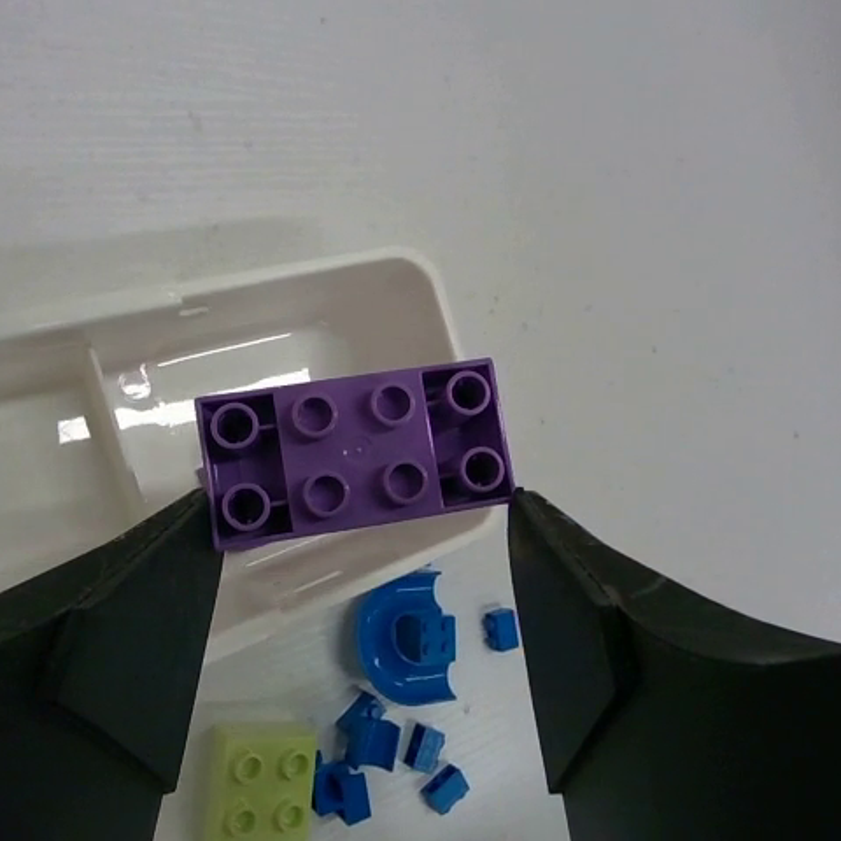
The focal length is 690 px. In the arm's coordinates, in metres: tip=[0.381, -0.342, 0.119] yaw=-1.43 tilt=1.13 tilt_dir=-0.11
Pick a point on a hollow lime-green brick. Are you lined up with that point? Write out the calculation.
Hollow lime-green brick: pixel (261, 780)
Where the gripper would land, going straight down: (377, 504)
Offset right in the picture ≈ 0.004 m
Offset up in the picture ≈ -0.083 m
Picture right, in the arm's axes = (cos(yaw), sin(yaw)) = (cos(-1.43), sin(-1.43)) = (0.140, -0.990)
Picture up, in the arm's axes = (-sin(yaw), cos(yaw)) = (0.990, 0.140)
Move = offset right · picture right + offset up · picture up = 0.004 · (0.140, -0.990) + (-0.083) · (0.990, 0.140) = (-0.082, -0.016) m
New position = tip + move = (0.381, -0.342) + (-0.082, -0.016) = (0.299, -0.358) m
Distance to move = √((-0.082)² + (-0.016)²) = 0.084 m
Lined up (within 0.02 m)? 0.084 ≥ 0.02, so no
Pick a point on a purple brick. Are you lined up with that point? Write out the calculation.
Purple brick: pixel (319, 456)
Where the gripper would land, going straight down: (377, 504)
Offset right in the picture ≈ -0.017 m
Offset up in the picture ≈ 0.008 m
Picture right, in the arm's axes = (cos(yaw), sin(yaw)) = (cos(-1.43), sin(-1.43)) = (0.140, -0.990)
Picture up, in the arm's axes = (-sin(yaw), cos(yaw)) = (0.990, 0.140)
Move = offset right · picture right + offset up · picture up = -0.017 · (0.140, -0.990) + 0.008 · (0.990, 0.140) = (0.006, 0.018) m
New position = tip + move = (0.381, -0.342) + (0.006, 0.018) = (0.387, -0.324) m
Distance to move = √(0.006² + 0.018²) = 0.019 m
Lined up (within 0.02 m)? 0.019 < 0.02, so yes
